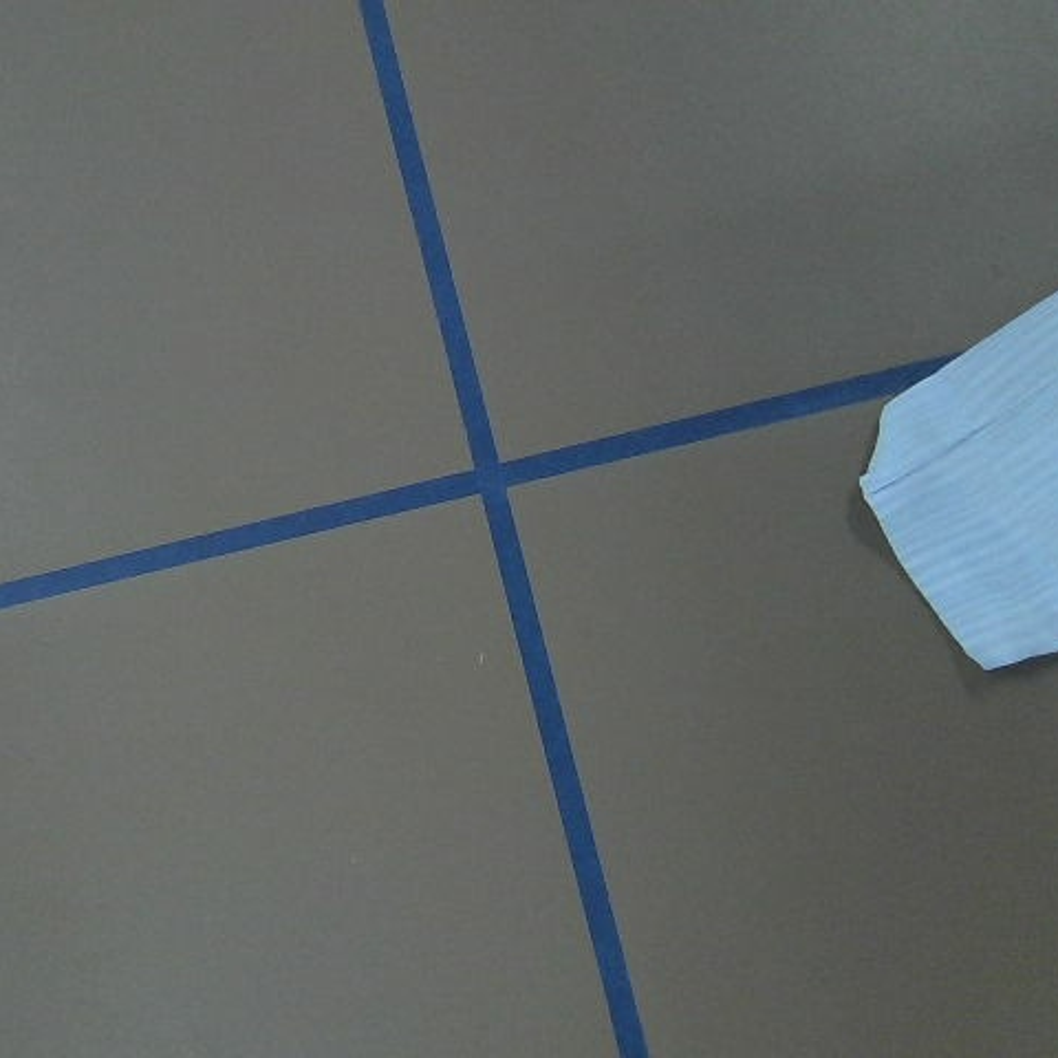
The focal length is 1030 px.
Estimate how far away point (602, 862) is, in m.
0.376
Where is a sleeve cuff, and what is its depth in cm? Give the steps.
Position in the image: (1001, 508)
Endpoints: (974, 347), (974, 662)
Apparent span = 662 − 347 = 315 px
Physical span ≈ 11.7 cm
Depth = focal length × physical span ÷ apparent span = 1030 × 11.7 ÷ 315 = 38.3 cm
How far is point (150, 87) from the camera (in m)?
0.430
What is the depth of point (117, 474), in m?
0.412
